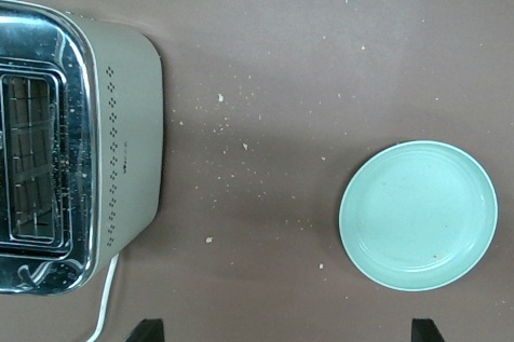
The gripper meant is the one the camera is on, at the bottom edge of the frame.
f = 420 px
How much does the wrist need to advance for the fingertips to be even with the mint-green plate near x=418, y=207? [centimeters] 37.1 centimeters
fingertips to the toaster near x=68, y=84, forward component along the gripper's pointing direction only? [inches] 6.6 inches
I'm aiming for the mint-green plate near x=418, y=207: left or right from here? right
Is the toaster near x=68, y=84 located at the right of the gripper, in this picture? no
